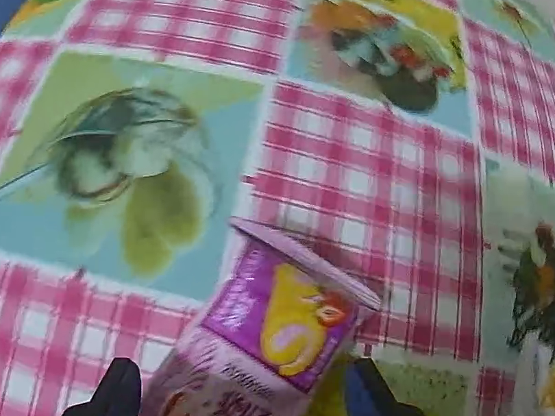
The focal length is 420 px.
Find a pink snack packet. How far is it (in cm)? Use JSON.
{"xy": [228, 399], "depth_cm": 13.1}
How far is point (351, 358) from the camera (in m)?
0.168
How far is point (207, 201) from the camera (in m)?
0.182
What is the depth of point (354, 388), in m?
0.109
